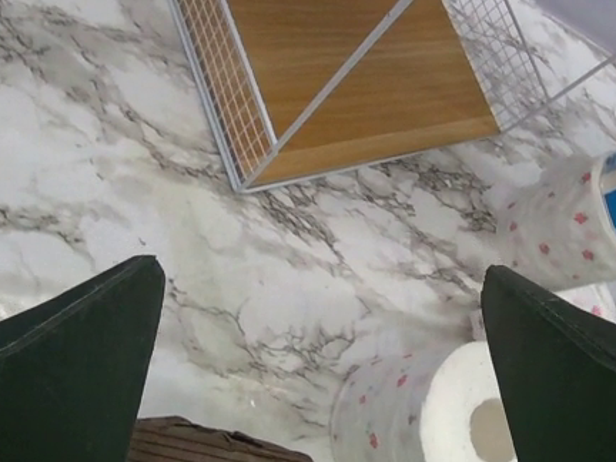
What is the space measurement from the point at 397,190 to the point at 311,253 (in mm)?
109

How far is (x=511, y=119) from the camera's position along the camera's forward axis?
598 mm

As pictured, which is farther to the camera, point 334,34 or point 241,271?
point 334,34

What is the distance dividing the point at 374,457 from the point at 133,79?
31.9cm

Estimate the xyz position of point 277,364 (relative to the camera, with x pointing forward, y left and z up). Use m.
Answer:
(0.409, 0.022, -0.096)

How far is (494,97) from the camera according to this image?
1.955ft

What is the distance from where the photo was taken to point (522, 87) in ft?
2.041

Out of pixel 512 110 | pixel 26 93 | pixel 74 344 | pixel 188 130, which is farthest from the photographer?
pixel 512 110

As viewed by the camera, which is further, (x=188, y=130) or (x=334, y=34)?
(x=334, y=34)

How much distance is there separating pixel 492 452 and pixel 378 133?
277mm

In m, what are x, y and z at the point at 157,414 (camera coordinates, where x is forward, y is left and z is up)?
(0.367, 0.096, -0.117)

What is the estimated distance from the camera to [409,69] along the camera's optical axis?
534 millimetres

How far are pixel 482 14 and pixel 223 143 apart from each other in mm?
380

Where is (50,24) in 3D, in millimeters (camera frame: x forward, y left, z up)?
(410, 188, 151)

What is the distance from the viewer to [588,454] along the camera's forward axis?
8.4 centimetres

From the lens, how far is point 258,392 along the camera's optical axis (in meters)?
0.398

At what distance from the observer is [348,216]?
1.545 ft

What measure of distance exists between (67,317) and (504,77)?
0.603 metres

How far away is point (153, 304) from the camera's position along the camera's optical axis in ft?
0.475

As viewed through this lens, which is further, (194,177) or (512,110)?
(512,110)

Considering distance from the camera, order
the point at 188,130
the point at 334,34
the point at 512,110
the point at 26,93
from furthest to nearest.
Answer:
the point at 512,110 > the point at 334,34 > the point at 188,130 > the point at 26,93

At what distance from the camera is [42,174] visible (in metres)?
0.379

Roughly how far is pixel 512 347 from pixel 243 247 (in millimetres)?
318
